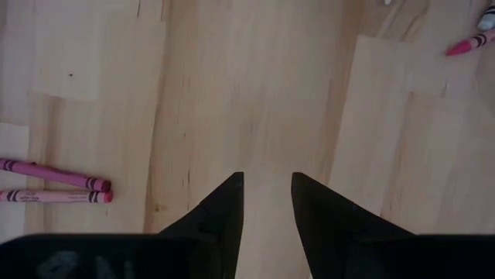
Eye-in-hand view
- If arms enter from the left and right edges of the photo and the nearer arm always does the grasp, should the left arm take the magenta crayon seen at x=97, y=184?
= yes
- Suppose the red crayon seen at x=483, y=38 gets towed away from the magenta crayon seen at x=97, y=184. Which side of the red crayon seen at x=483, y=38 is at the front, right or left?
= right
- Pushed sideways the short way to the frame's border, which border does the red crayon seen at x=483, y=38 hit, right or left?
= right
